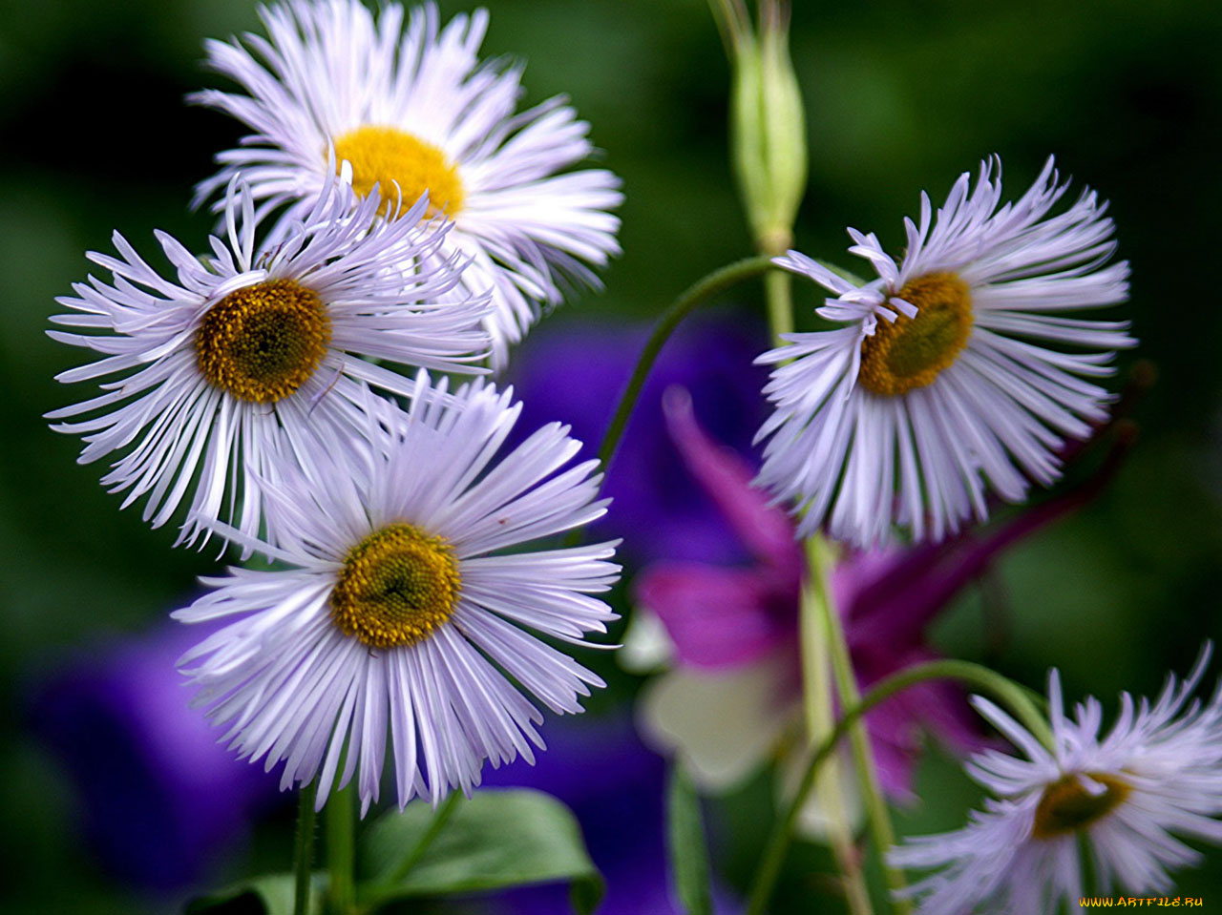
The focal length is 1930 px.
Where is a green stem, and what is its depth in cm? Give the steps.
Pixel: (858, 730)
Edges: (814, 539), (902, 913)
Apparent size = √((902 − 814)² + (913 − 539)²) = 384 px
Physical size ≈ 4.6 cm
Depth = focal length × physical size / apparent size = 1930 × 4.6 / 384 = 23.1 cm
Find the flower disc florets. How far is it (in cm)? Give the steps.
Pixel: (263, 340)
Edges: (200, 370), (326, 309)
Apparent size = √((326 − 200)² + (370 − 309)²) = 140 px
Physical size ≈ 1.4 cm
Depth = focal length × physical size / apparent size = 1930 × 1.4 / 140 = 19.3 cm
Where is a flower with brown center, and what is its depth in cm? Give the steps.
Pixel: (410, 602)
Edges: (260, 757), (567, 438)
Apparent size = √((567 − 260)² + (757 − 438)²) = 443 px
Physical size ≈ 4.3 cm
Depth = focal length × physical size / apparent size = 1930 × 4.3 / 443 = 18.7 cm
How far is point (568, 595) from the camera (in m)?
0.19
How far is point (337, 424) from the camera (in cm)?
19.4
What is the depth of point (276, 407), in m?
0.20
